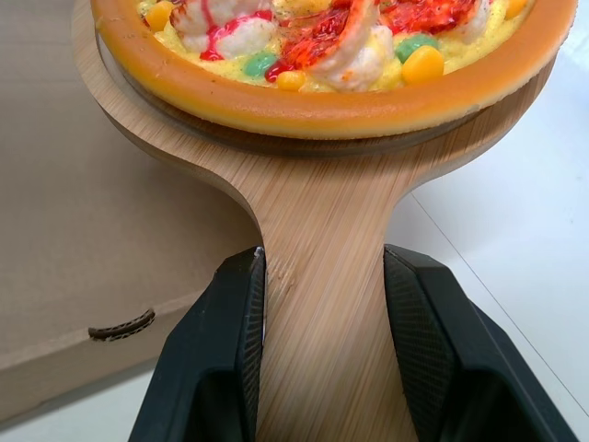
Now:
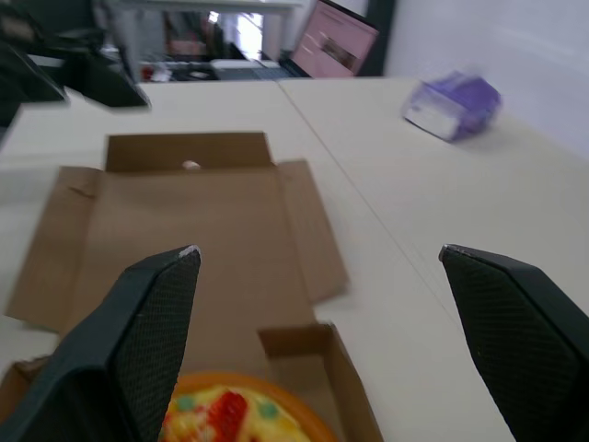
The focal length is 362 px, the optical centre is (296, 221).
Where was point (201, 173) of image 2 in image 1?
out of view
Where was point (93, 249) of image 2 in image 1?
out of view
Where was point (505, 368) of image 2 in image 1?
on the gripper
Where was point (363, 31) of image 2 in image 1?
out of view
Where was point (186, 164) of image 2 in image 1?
out of view
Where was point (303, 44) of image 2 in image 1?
out of view
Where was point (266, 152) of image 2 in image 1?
out of view
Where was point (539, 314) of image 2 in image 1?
on the gripper
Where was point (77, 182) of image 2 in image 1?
out of view
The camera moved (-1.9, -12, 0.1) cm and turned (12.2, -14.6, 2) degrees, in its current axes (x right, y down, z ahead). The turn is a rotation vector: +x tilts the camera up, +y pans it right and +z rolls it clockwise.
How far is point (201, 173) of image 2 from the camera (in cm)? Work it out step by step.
In image 1: out of view, so can't triangulate
Estimated depth: about 42.9 cm
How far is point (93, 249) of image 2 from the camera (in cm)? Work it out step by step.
In image 1: out of view, so can't triangulate
Estimated depth: about 32.4 cm
